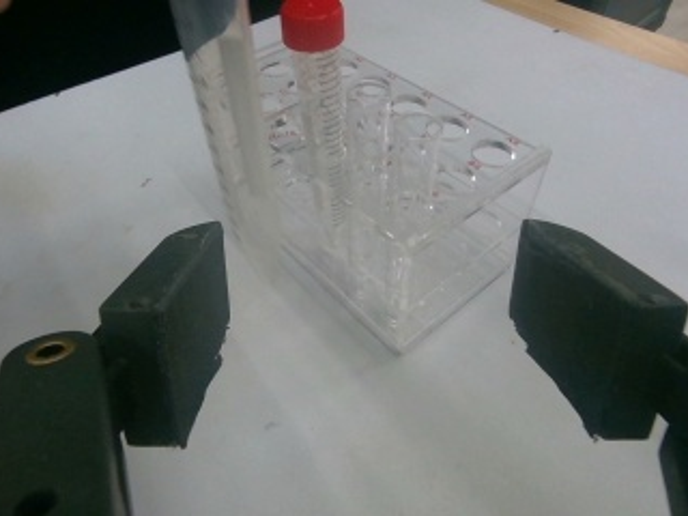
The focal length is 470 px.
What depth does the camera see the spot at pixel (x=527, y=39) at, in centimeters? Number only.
39.8

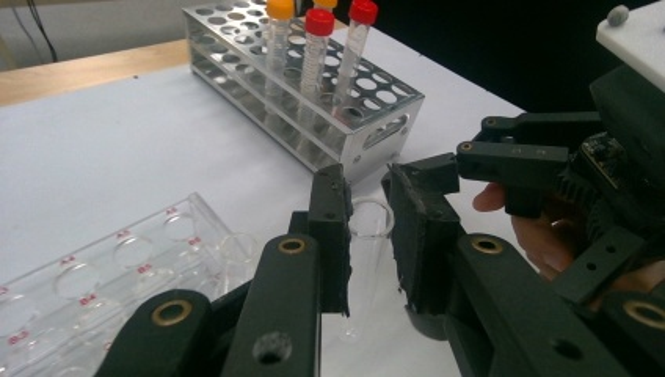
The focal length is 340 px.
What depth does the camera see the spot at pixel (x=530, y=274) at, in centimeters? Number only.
6.3

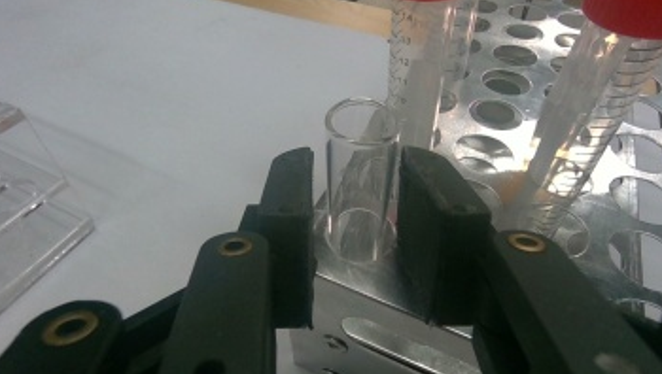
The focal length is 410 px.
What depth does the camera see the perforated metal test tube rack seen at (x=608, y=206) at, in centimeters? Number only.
12.0

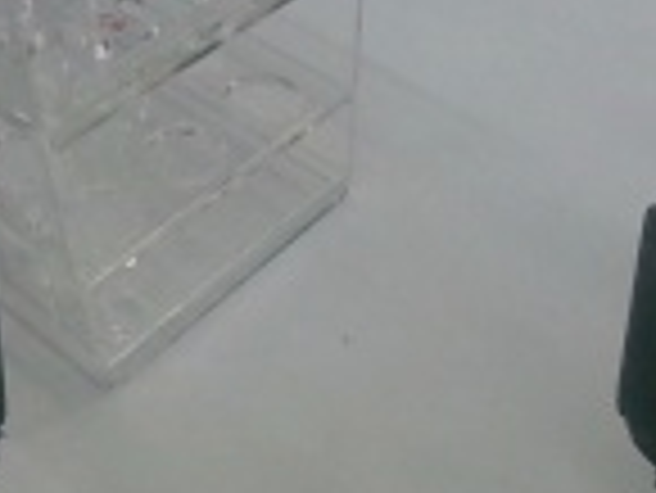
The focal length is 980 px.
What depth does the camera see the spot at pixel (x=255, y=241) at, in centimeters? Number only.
23.1

